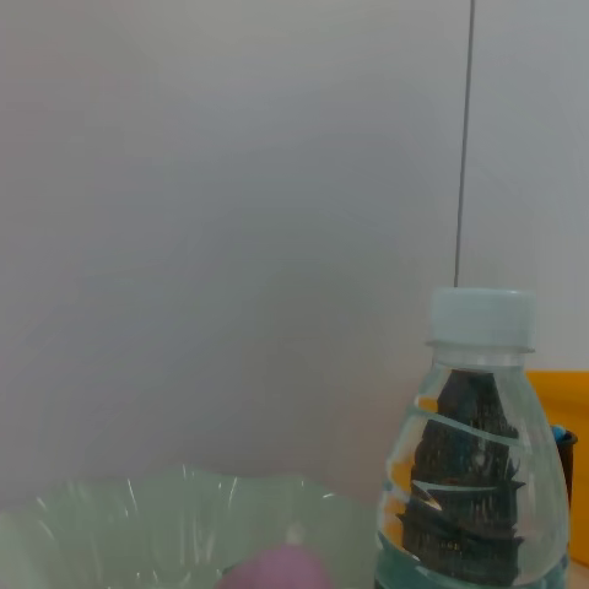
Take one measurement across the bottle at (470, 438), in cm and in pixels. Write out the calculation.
Actual span ≈ 4.7 cm
Edges: (398, 438), (552, 438)
Span in the image = 552 − 398 = 154 px
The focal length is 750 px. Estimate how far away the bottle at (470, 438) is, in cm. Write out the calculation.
Depth = focal length × actual span / span in the image = 750 × 4.7 / 154 = 22.9 cm
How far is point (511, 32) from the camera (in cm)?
67.2
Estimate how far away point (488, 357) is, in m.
0.23
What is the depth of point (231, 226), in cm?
54.8
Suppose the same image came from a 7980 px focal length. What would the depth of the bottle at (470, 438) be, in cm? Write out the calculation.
Depth = focal length × actual span / span in the image = 7980 × 4.7 / 154 = 243.5 cm
